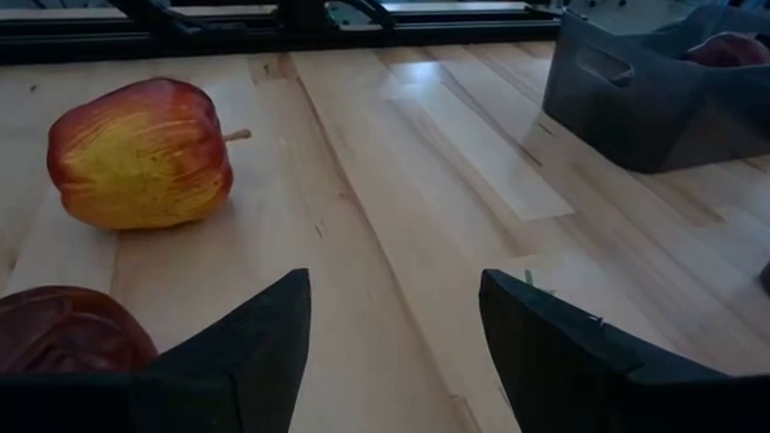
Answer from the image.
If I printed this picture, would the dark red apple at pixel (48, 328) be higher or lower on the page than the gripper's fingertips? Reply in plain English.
In the picture, the dark red apple at pixel (48, 328) appears lower than the gripper's fingertips.
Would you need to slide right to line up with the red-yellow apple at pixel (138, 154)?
no
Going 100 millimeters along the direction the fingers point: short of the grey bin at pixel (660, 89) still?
yes
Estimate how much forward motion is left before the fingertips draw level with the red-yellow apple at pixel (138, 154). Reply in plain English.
The forward distance from the fingertips along the gripper's pointing direction to the red-yellow apple at pixel (138, 154) is 9.4 centimeters.
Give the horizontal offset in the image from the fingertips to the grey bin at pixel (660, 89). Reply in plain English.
The lateral move that lines the hand up with the grey bin at pixel (660, 89) is 18.5 centimeters to the right.
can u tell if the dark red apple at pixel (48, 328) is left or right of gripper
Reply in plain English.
Relative to the end effector, the dark red apple at pixel (48, 328) falls on the left.
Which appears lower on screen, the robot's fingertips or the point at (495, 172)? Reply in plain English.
In the frame, the robot's fingertips appear lower than the point at (495, 172).
